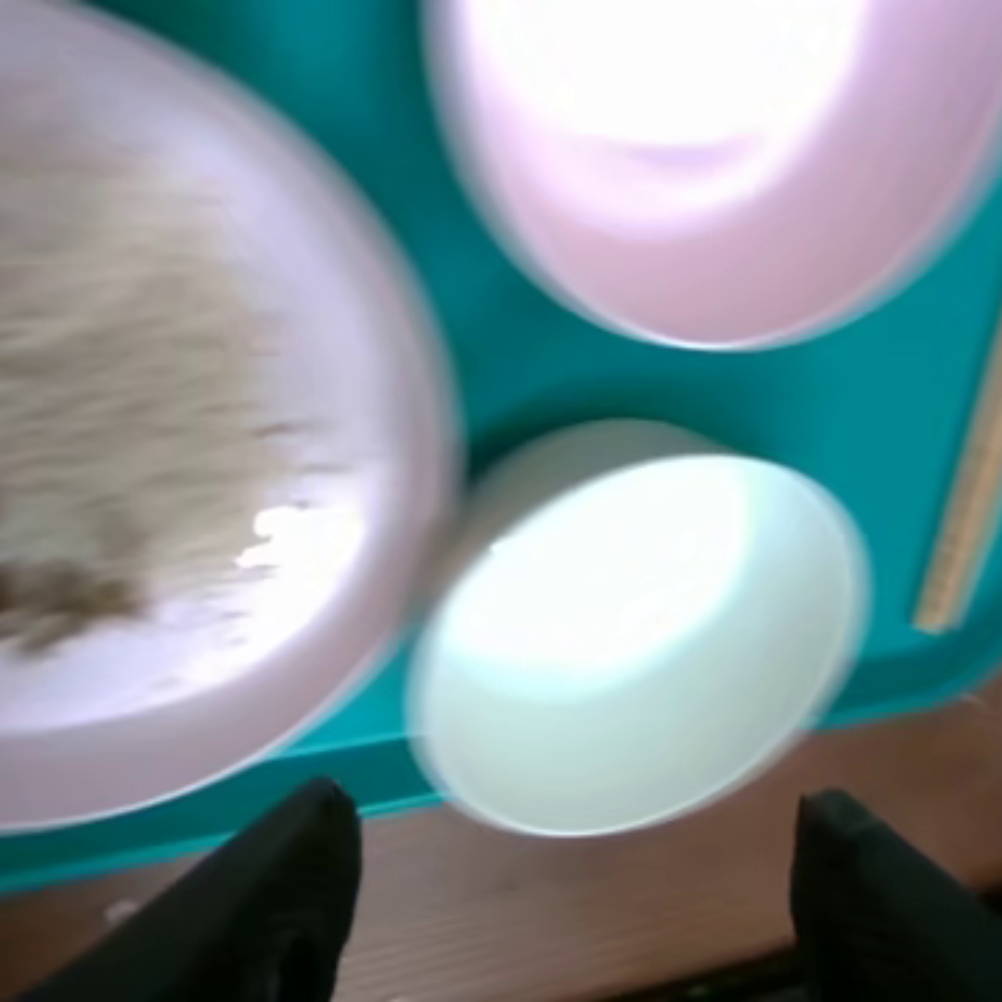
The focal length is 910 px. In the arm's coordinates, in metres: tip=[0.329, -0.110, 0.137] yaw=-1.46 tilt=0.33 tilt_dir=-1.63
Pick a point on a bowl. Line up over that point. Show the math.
Bowl: pixel (641, 638)
Where the gripper would land: (391, 386)
Error right in the picture: about 0.070 m
Error up in the picture: about -0.096 m
Picture right, in the arm's axes = (cos(yaw), sin(yaw)) = (cos(-1.46), sin(-1.46)) = (0.111, -0.994)
Picture up, in the arm's axes = (-sin(yaw), cos(yaw)) = (0.994, 0.111)
Move = error right * picture right + error up * picture up = 0.070 * (0.111, -0.994) + (-0.096) * (0.994, 0.111) = (-0.088, -0.080) m
Target = tip + move = (0.329, -0.110) + (-0.088, -0.080) = (0.241, -0.190) m
Distance to move = sqrt((-0.088)^2 + (-0.080)^2) = 0.119 m
Already lined up (within 0.02 m)? 0.119 >= 0.02, so no
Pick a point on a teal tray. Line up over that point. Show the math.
Teal tray: pixel (844, 404)
Where the gripper would land: (391, 386)
Error right in the picture: about 0.132 m
Error up in the picture: about -0.027 m
Picture right, in the arm's axes = (cos(yaw), sin(yaw)) = (cos(-1.46), sin(-1.46)) = (0.111, -0.994)
Picture up, in the arm's axes = (-sin(yaw), cos(yaw)) = (0.994, 0.111)
Move = error right * picture right + error up * picture up = 0.132 * (0.111, -0.994) + (-0.027) * (0.994, 0.111) = (-0.012, -0.134) m
Target = tip + move = (0.329, -0.110) + (-0.012, -0.134) = (0.317, -0.244) m
Distance to move = sqrt((-0.012)^2 + (-0.134)^2) = 0.135 m
Already lined up (within 0.02 m)? 0.135 >= 0.02, so no
